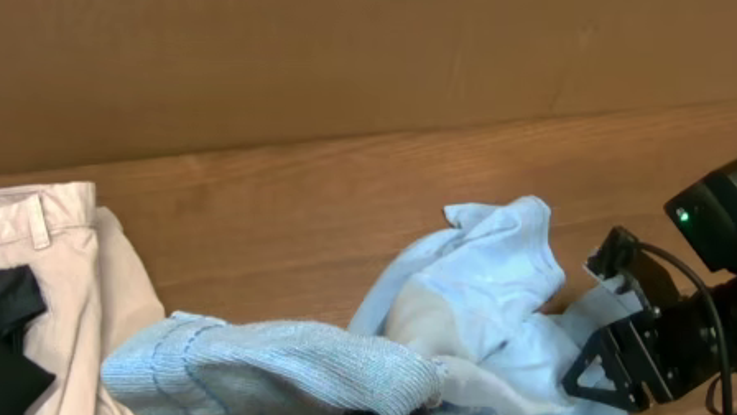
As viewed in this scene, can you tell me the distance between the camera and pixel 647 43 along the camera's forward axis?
60.1 cm

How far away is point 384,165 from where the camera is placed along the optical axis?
637mm

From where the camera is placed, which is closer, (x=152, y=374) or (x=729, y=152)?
(x=152, y=374)

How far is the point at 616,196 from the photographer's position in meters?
0.623

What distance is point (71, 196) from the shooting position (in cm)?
46.9

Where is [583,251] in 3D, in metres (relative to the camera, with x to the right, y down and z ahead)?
(0.238, 0.048, 0.579)

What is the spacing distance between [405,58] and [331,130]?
13.2 centimetres

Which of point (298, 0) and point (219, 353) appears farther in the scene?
point (298, 0)

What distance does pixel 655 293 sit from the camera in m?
0.406

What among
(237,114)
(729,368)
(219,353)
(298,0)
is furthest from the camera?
(237,114)

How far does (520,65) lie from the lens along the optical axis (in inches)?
23.64

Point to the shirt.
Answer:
[308,369]

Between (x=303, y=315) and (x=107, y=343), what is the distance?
17.5 centimetres

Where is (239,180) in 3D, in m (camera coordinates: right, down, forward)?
(-0.146, -0.030, 0.619)

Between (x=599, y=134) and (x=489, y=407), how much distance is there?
1.309ft

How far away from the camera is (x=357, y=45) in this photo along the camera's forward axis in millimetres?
543

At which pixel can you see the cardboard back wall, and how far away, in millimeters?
[359, 15], 512 millimeters

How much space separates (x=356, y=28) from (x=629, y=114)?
401 millimetres

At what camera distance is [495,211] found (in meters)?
0.567
